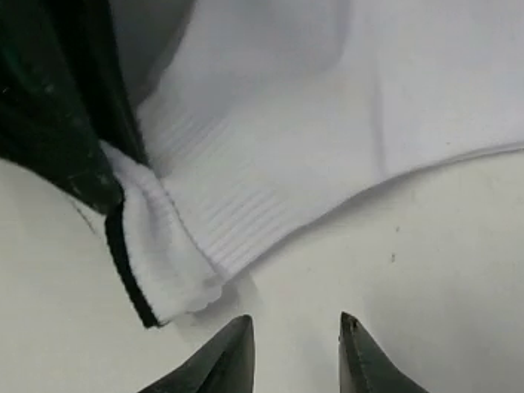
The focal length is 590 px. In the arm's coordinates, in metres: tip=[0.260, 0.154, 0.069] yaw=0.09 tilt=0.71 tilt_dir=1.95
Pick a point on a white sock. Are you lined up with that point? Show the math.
White sock: at (367, 45)
Spot straight below the gripper: (343, 276)
Error right in the picture ≈ 0.008 m
Error up in the picture ≈ 0.078 m
Picture right, in the arm's axes = (cos(yaw), sin(yaw)) = (cos(0.09), sin(0.09)) = (0.996, 0.090)
Picture up, in the arm's axes = (-sin(yaw), cos(yaw)) = (-0.090, 0.996)
Move = error right * picture right + error up * picture up = 0.008 * (0.996, 0.090) + 0.078 * (-0.090, 0.996) = (0.001, 0.078) m
New position = tip + move = (0.260, 0.154) + (0.001, 0.078) = (0.261, 0.232) m
Distance to move = sqrt(0.001^2 + 0.078^2) = 0.078 m
Lined up (within 0.02 m)? 0.078 >= 0.02, so no
